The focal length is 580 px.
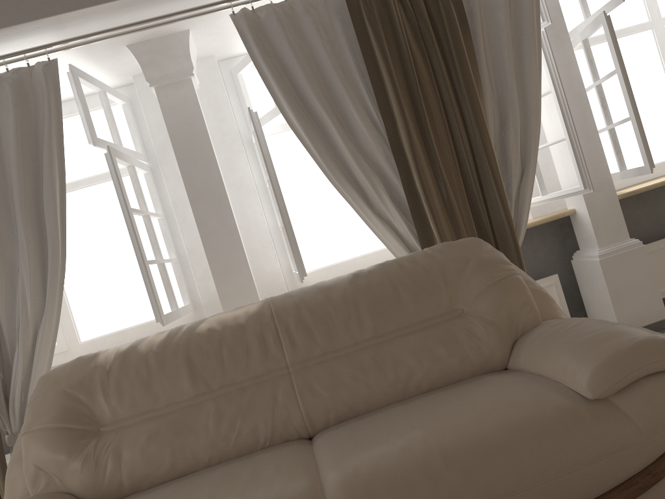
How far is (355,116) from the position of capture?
2765 mm

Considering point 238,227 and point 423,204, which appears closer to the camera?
point 423,204

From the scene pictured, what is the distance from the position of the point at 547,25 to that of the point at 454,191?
1153mm

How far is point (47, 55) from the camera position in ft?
9.18

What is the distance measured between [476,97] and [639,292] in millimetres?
1516

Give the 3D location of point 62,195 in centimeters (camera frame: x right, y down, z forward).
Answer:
(-123, -25, 263)

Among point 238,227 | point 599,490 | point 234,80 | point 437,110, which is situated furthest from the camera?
point 234,80

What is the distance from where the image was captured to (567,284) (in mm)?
3644

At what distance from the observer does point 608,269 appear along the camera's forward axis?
3237mm

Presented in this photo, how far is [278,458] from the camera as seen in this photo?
5.46 ft

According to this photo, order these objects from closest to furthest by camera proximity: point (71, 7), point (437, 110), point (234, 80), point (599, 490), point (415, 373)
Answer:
1. point (599, 490)
2. point (415, 373)
3. point (71, 7)
4. point (437, 110)
5. point (234, 80)

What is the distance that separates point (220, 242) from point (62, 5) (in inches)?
50.9

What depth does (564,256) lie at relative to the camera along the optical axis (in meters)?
3.65

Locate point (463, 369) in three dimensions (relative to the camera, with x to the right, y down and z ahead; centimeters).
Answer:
(44, 40, 192)

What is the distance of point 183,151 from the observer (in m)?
3.03

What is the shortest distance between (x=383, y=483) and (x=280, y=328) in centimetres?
73

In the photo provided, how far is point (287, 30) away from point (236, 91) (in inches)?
35.3

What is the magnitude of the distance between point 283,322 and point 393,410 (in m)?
0.49

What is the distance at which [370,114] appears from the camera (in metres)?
2.79

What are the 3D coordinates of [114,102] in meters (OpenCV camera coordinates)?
(-1.31, -0.88, 3.46)

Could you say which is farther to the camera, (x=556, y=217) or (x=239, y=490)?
(x=556, y=217)

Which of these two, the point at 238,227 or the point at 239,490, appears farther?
the point at 238,227

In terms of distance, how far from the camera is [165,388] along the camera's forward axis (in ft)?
6.27
